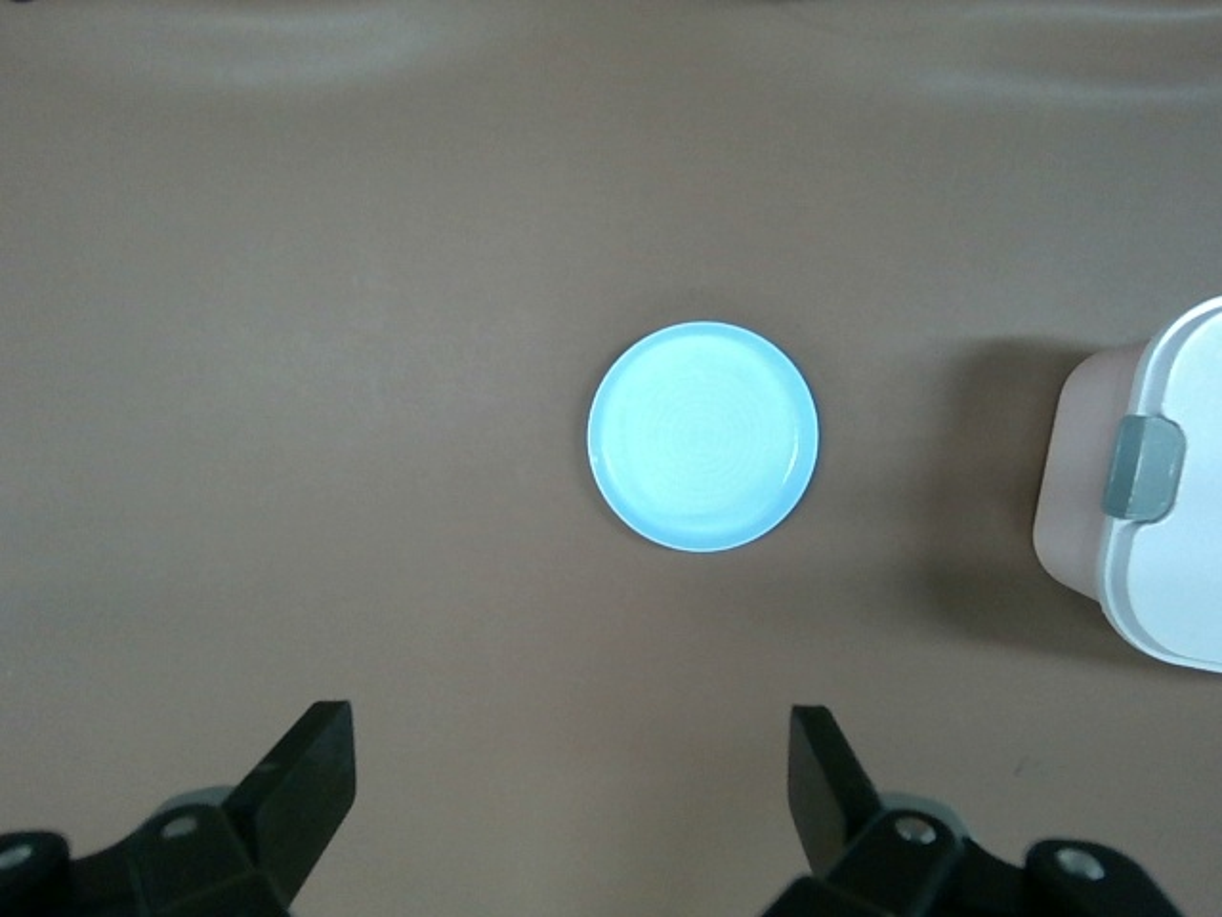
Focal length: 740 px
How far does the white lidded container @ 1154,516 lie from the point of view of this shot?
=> approximately 45.8 centimeters
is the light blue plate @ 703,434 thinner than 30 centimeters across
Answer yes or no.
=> yes
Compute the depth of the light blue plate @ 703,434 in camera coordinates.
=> approximately 61.3 centimeters
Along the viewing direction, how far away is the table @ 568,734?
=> approximately 63.8 centimeters
